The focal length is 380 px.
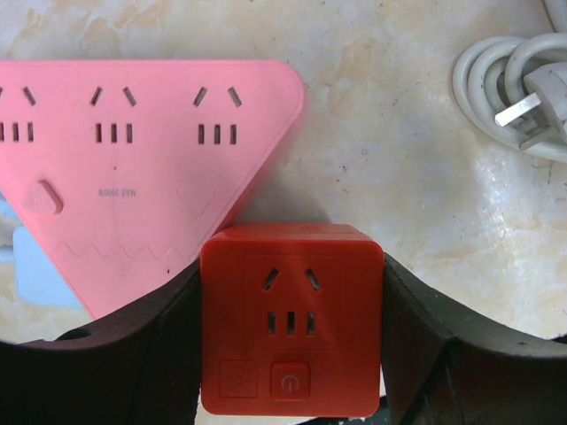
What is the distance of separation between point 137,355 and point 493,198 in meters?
0.186

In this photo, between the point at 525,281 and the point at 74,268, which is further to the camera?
the point at 525,281

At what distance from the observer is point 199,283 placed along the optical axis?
0.119 meters

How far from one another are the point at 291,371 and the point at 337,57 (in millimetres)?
148

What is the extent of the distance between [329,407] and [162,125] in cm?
11.8

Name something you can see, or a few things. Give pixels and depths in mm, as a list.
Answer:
- pink triangular power strip (118,150): 152 mm
- red plastic cube socket (291,310): 120 mm

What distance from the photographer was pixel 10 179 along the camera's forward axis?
0.158 meters

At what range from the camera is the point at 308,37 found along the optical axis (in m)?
0.191

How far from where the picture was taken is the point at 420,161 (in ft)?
0.639

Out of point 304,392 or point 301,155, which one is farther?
point 301,155

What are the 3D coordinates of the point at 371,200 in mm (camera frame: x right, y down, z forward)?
(47, -6, 201)

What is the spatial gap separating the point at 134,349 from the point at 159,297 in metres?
0.032

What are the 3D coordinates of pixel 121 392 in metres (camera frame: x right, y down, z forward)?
(-0.026, 0.030, 0.063)

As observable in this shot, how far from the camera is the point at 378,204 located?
20.1cm

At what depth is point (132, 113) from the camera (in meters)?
0.150

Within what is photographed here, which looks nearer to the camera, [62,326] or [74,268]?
[74,268]

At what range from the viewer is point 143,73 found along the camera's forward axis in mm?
148

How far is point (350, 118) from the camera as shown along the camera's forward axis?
0.195 metres
